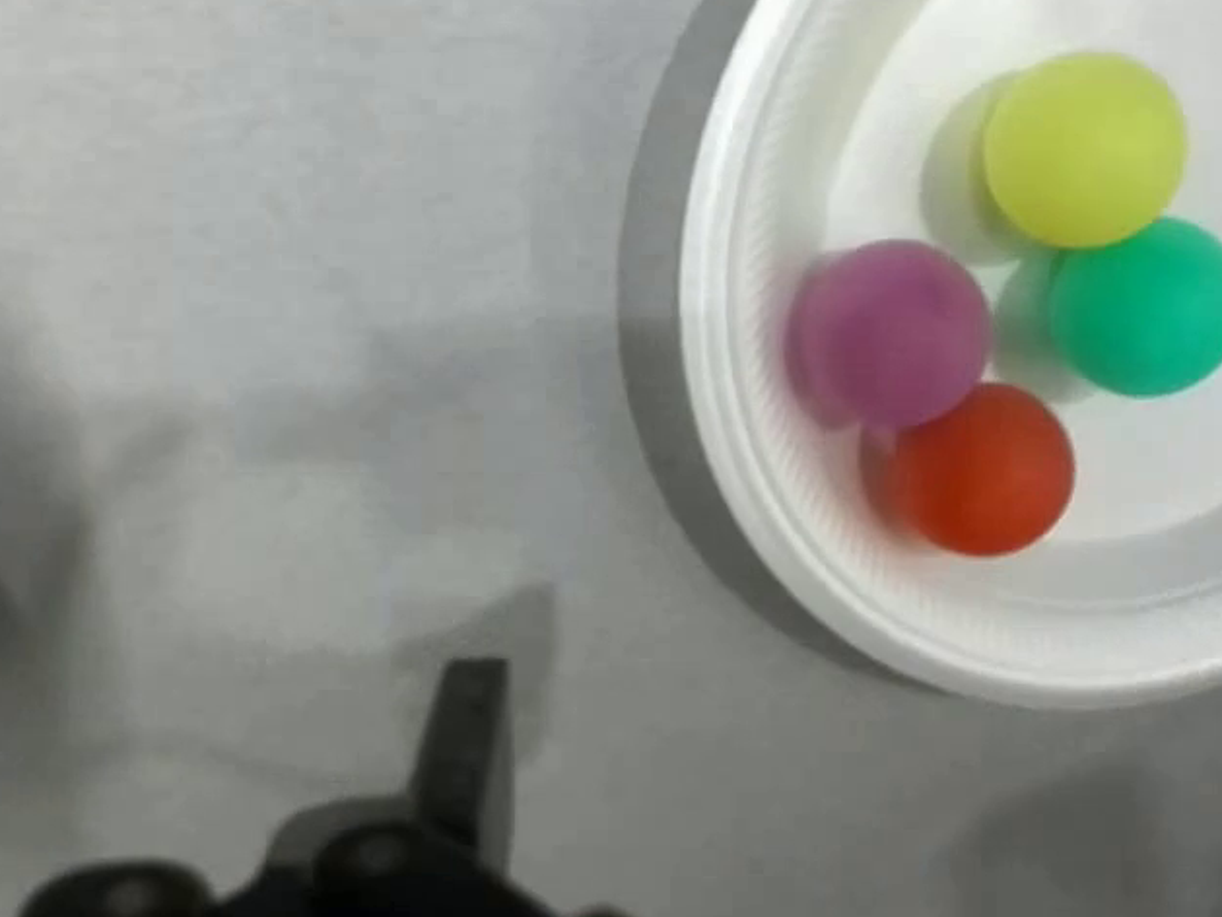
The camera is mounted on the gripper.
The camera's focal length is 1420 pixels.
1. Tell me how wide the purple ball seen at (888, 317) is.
43 mm
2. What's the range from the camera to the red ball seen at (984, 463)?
304 mm
